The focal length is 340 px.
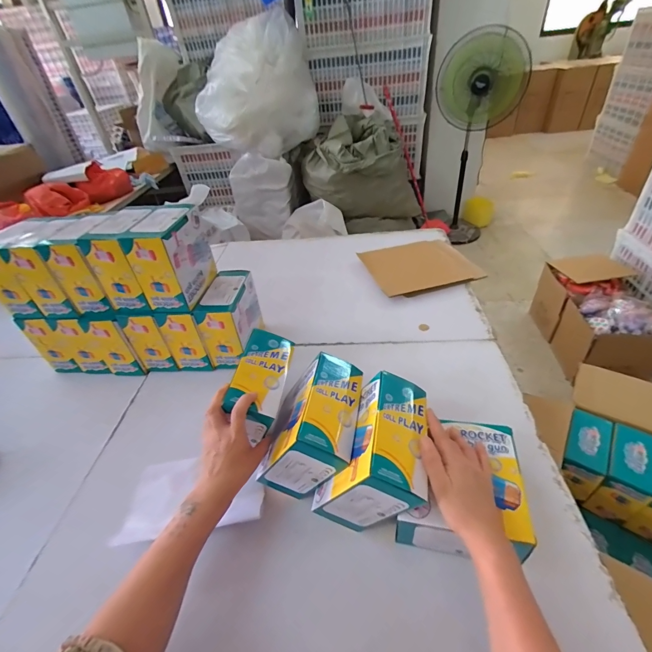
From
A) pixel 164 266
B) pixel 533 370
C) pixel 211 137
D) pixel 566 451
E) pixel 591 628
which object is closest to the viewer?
pixel 591 628

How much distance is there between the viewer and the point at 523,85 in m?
2.024

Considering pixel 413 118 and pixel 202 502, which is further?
pixel 413 118

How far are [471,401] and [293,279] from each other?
0.579 meters

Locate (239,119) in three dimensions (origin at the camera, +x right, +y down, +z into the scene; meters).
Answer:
(-0.512, -1.217, 2.004)

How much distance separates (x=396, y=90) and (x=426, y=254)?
1826mm

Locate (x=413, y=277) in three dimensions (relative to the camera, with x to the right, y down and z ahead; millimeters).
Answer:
(283, -156, 1098)

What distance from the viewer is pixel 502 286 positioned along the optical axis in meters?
2.165

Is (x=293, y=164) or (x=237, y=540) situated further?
(x=293, y=164)

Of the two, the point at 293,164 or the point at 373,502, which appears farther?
the point at 293,164

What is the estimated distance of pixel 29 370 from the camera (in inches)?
35.23

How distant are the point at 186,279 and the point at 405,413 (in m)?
0.478

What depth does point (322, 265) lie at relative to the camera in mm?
1050

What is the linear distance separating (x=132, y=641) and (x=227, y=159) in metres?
2.646

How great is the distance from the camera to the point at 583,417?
2.830 feet

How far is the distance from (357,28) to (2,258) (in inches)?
97.38

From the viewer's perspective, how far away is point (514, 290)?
214.0 centimetres

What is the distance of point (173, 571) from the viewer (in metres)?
0.395

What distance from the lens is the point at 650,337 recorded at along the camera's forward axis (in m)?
1.312

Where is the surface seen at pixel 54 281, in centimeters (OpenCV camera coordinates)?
(-51.4, -8.4, 64.3)

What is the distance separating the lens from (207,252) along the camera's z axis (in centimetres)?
73.9

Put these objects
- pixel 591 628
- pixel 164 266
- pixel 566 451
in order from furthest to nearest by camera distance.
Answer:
1. pixel 566 451
2. pixel 164 266
3. pixel 591 628

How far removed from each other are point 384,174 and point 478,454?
1993 millimetres
